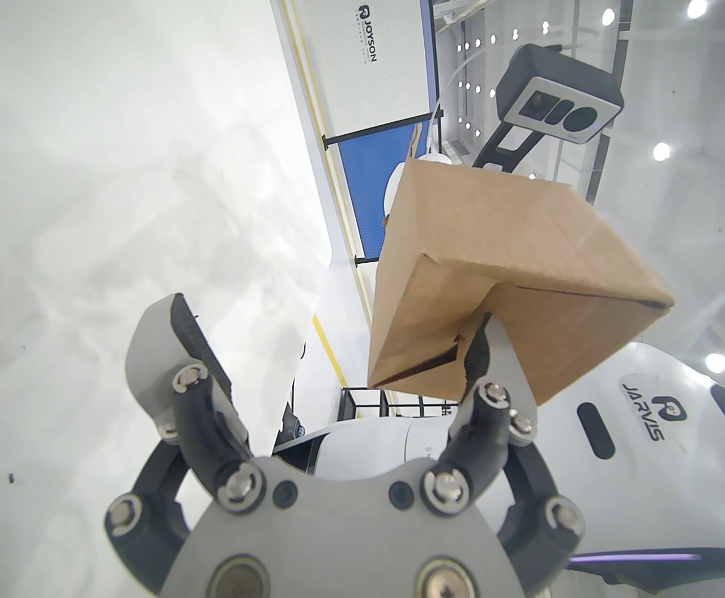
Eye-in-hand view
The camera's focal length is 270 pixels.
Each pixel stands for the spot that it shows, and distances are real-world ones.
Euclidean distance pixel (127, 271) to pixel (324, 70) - 302.6 cm
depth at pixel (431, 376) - 13.6 cm
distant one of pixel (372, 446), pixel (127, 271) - Pixel (372, 446)
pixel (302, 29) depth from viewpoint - 220.2 cm
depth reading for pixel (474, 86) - 481.5 cm
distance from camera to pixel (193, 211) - 25.2 cm
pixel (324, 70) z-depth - 236.8 cm
